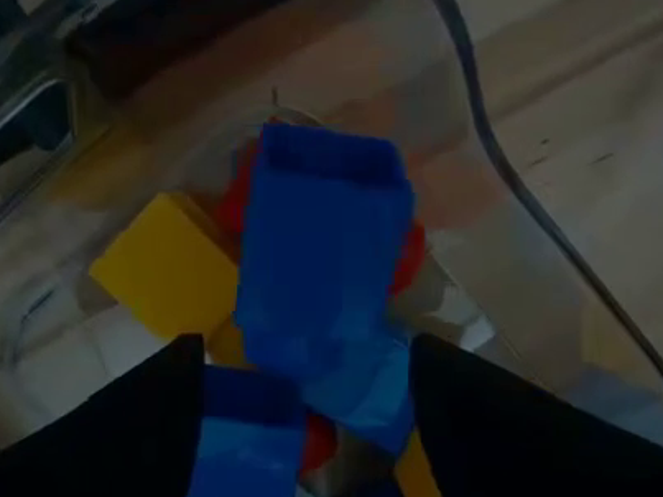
Reading the photo row by row from the top, which of the yellow block located at 166,272 or the blue block located at 331,196 would you reach first?
Answer:
the blue block
If I poke the left side of the blue block located at 331,196, as seen in the image, does it move closer to the yellow block located at 166,272?
Answer:
no
Counting sideways only, which of the yellow block located at 166,272 or the blue block located at 331,196 sits farther from the left side of the frame?
Answer:
the blue block
